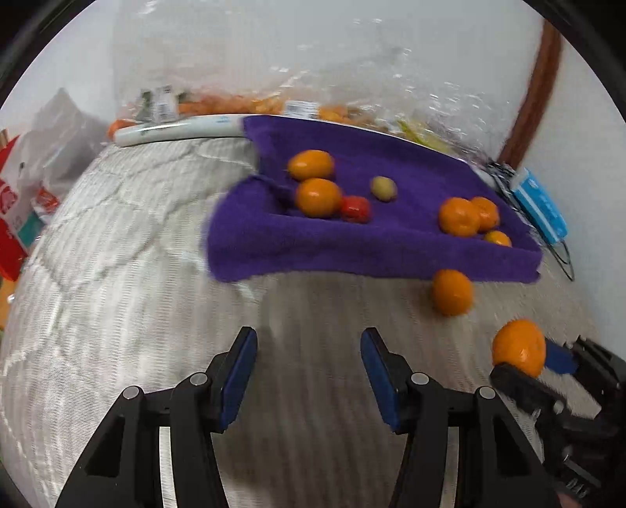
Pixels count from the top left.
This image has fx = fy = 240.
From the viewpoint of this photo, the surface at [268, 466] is 8.3 cm away.
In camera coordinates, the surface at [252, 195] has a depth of 13.9 cm.
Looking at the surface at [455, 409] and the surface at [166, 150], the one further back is the surface at [166, 150].
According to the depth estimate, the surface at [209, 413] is 6.3 cm from the camera.
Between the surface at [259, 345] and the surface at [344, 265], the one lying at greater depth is the surface at [344, 265].
